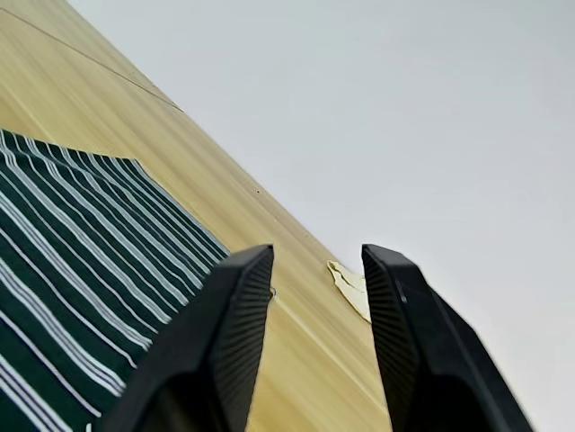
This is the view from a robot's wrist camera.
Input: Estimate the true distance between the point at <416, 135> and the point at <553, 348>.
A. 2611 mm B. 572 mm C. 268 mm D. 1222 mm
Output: B
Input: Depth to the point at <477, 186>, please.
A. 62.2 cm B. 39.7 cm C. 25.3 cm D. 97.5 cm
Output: A
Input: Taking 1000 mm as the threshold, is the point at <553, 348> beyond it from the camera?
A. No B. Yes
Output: A
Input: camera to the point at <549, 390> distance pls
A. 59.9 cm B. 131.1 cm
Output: A
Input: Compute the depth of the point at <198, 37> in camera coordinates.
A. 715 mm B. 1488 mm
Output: A
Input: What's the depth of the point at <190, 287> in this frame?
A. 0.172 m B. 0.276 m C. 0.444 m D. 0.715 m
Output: B
